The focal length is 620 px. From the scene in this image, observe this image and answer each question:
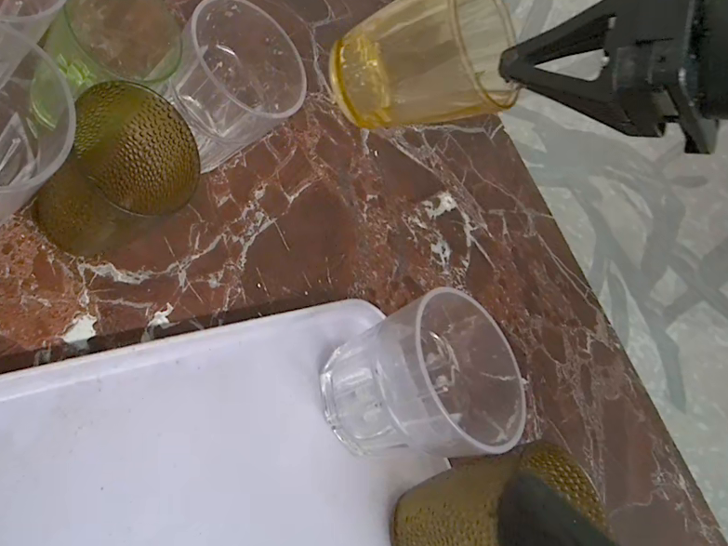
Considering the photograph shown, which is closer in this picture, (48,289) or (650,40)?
(48,289)

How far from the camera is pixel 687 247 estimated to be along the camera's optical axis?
2.443 ft

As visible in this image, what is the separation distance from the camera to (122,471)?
1.021 feet

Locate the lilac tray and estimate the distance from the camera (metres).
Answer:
[120, 519], 0.304 metres

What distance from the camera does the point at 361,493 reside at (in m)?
0.42

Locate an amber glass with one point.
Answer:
[423, 57]

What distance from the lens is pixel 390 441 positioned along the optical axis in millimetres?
397

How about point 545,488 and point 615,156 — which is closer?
point 545,488

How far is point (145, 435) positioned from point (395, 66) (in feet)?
0.80

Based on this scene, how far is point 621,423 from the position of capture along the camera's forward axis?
675mm

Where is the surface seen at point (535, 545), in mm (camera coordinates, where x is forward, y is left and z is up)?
(102, -21, -33)

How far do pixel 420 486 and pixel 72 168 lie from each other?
0.908 ft

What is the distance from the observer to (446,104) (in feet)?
1.28

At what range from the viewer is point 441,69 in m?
0.37

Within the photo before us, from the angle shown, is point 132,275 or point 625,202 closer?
point 132,275

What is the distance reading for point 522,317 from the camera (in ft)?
2.07

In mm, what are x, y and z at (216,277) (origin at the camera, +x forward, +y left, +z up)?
(398, 95, -4)

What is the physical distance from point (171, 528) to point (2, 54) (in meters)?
0.23

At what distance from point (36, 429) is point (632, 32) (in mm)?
344
